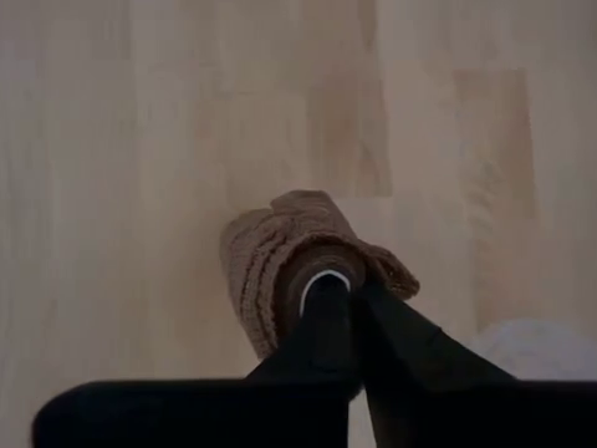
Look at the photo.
What is the Euclidean distance between the roll at <292, 269> and the spot at pixel <212, 40>? Measure in cm. Roughly is fine. -> 16
What depth would a depth sensor at the camera report for the roll at <292, 269>? Measure in cm. Roughly is fine. -> 10
I want to know how far the spot at pixel <429, 151> is from the camera. Measure in cm. Roughly is fine. -> 22
Check: the spot at pixel <478, 300> nearer than 10 cm to camera? True or false? -> False.
How far does the camera sit from the spot at pixel <348, 149>? Measure in cm. Roughly is fine. -> 22
What distance separates the spot at pixel <9, 315> from the spot at pixel <3, 229>? Measure in cm. Roughly is fine. -> 4
Estimate the real-world distance between the spot at pixel <348, 149> and the spot at pixel <478, 300>. Measure in cm. Roughly is fine. -> 11
